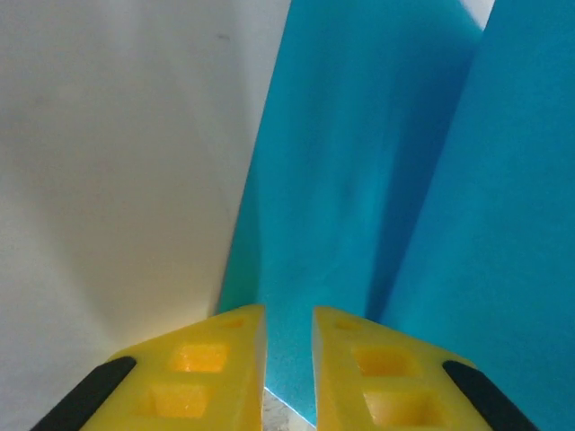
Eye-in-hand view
### What depth does the camera see the spot at pixel (269, 82) at? Use a full sentence.
The spot at pixel (269, 82) has a depth from the camera of 2.7 inches.

### Report the depth value at the spot at pixel (272, 17). Use a full sentence.
Looking through the camera, the spot at pixel (272, 17) is about 2.5 inches away.

### Range to the spot at pixel (207, 360)? Use a full sentence.
The camera sees the spot at pixel (207, 360) at a depth of 2.8 inches.

